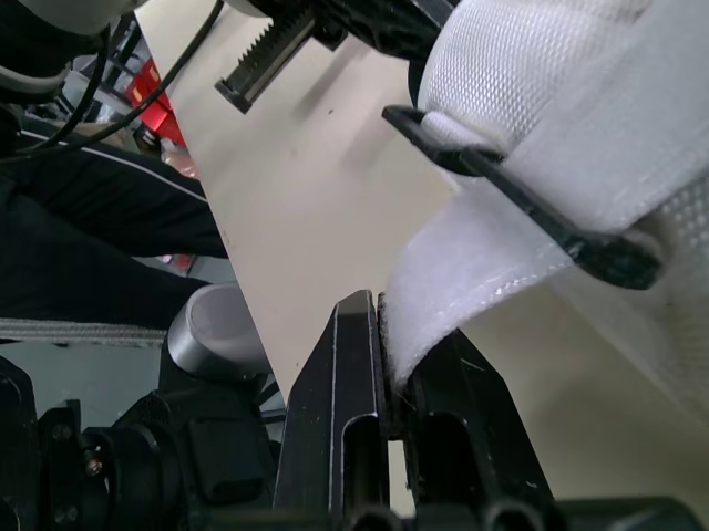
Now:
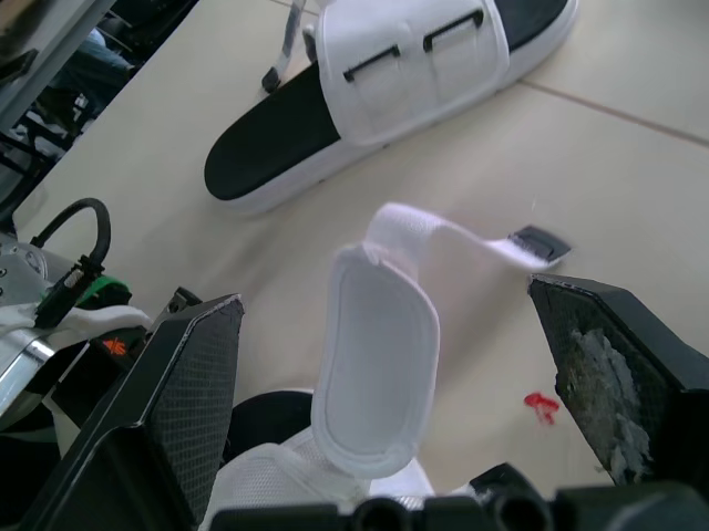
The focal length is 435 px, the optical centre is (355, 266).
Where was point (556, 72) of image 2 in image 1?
out of view
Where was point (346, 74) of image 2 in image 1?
out of view
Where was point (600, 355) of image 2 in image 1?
on the gripper
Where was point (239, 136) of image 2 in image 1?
out of view
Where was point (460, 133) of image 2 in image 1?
out of view
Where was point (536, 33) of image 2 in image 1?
out of view
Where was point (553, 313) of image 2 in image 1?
on the gripper
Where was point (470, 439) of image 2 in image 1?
out of view
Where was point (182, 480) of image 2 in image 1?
on the gripper
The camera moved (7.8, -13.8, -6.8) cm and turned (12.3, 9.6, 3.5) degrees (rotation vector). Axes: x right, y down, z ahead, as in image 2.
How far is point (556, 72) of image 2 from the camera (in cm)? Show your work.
In image 1: out of view, so can't triangulate
Depth ≈ 25.6 cm
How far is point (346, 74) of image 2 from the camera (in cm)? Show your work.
In image 1: out of view, so can't triangulate
Depth ≈ 26.0 cm
